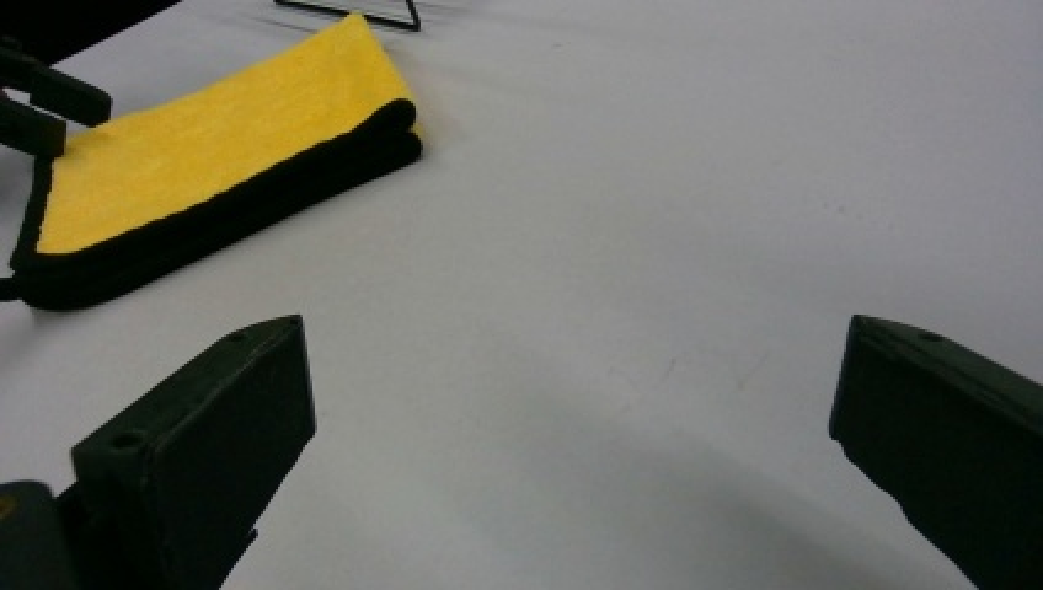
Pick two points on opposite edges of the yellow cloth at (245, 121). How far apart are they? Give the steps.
Actual span ≈ 18.7 cm
Endpoints: (48, 208), (388, 59)
Apparent span = sqrt((388 - 48)^2 + (208 - 59)^2) = 371 px
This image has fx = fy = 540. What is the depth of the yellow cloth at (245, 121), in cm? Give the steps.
Depth = focal length * actual span / apparent span = 540 * 18.7 / 371 = 27.2 cm
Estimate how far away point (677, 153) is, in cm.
21.0
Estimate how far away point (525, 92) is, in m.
0.267
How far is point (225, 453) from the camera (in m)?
0.068
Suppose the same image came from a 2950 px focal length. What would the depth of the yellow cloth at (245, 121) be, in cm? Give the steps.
Depth = focal length * actual span / apparent span = 2950 * 18.7 / 371 = 148.7 cm
